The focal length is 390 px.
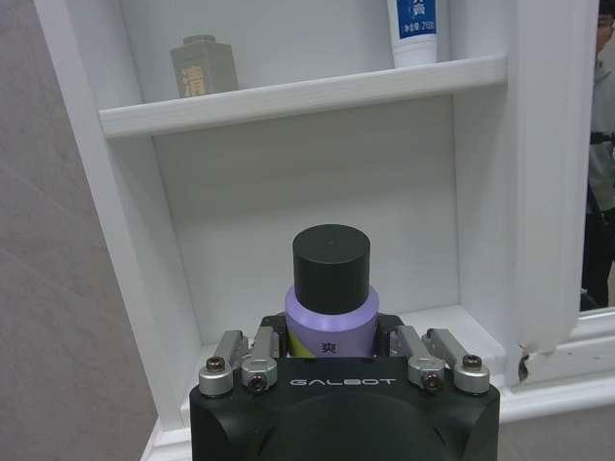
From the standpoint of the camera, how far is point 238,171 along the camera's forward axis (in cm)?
34.6

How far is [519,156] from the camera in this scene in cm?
24.7

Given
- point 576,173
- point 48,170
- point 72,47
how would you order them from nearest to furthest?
point 72,47 < point 576,173 < point 48,170

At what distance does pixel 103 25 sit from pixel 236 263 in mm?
213

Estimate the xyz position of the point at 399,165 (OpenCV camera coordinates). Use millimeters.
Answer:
(84, -60, 354)

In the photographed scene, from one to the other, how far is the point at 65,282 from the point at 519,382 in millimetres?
406

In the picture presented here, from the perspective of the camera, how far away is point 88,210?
35.1 cm

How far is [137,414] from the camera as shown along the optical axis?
1.328 feet

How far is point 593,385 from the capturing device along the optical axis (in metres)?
0.291

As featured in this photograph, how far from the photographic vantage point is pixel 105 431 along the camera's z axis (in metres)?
0.411

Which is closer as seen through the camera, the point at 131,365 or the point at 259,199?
the point at 259,199

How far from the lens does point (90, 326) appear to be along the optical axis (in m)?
0.379

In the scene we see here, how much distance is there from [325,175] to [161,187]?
0.476ft

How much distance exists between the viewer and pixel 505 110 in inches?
10.02

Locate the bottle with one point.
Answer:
(331, 289)

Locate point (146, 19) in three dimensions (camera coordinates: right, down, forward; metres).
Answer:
(-0.127, -0.167, 0.304)

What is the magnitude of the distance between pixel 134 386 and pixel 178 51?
328 mm

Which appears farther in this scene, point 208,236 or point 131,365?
point 131,365

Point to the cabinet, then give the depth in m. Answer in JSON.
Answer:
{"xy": [289, 95], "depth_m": 0.245}
